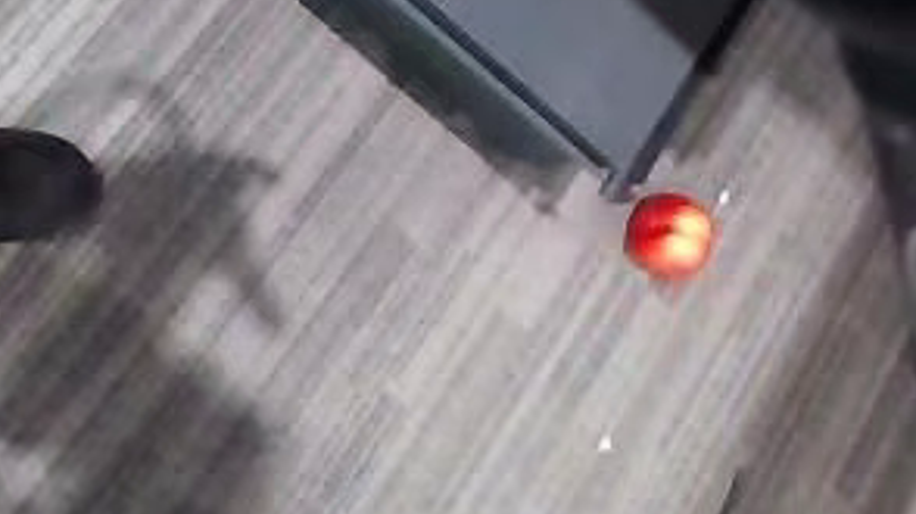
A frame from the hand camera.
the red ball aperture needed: 5.6 centimetres
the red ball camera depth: 67.1 centimetres
